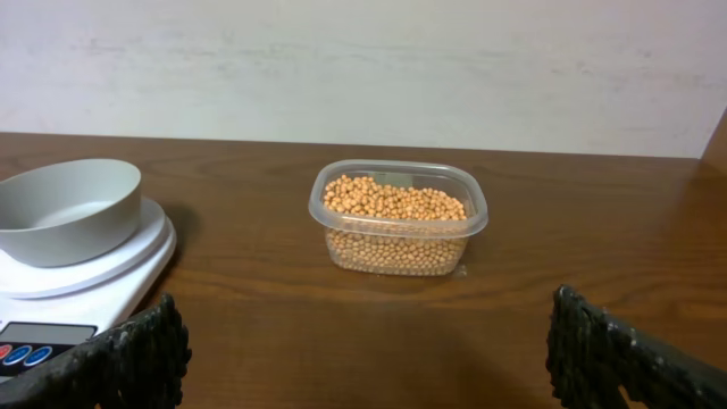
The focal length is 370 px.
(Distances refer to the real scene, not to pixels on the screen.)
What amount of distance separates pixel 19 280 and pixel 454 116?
1.828 feet

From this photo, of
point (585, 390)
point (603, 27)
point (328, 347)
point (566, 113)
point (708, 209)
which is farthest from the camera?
point (566, 113)

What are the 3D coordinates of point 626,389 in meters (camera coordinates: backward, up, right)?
(-0.063, -0.032, 0.046)

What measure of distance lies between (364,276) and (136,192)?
0.22 m

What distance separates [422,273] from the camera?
0.34 meters

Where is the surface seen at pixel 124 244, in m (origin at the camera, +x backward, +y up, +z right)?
(-0.314, -0.036, -0.202)

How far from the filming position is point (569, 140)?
2.012ft

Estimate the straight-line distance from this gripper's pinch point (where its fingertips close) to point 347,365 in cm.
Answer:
19.5

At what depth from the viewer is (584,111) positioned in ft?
1.93

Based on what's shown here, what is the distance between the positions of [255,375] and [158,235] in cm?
16.3

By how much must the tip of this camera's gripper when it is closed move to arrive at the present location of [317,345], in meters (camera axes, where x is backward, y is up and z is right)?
(-0.190, -0.076, -0.033)

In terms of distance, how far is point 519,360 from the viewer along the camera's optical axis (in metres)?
0.28

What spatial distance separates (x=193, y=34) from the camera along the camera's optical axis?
21.04 inches

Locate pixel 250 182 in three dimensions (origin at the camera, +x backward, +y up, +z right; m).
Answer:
(-0.504, 0.028, -0.149)

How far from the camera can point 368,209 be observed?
1.115 feet

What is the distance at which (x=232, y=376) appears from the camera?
0.26 m

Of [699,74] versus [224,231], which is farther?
[699,74]

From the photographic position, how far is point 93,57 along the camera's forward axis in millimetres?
552

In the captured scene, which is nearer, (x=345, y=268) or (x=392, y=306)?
(x=392, y=306)

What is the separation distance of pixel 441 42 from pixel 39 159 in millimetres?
636

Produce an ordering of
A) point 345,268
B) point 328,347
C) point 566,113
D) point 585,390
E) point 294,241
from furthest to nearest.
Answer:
point 566,113, point 294,241, point 345,268, point 328,347, point 585,390

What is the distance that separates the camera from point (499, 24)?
1.713ft

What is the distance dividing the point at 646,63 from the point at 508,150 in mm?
229

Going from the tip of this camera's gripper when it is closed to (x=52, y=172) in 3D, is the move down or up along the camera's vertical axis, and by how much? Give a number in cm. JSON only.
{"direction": "up", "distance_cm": 6.3}

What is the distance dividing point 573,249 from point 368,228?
246mm

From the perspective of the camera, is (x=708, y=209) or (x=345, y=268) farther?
(x=708, y=209)

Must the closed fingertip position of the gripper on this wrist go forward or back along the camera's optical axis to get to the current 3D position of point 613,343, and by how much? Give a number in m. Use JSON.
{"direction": "back", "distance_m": 0.025}
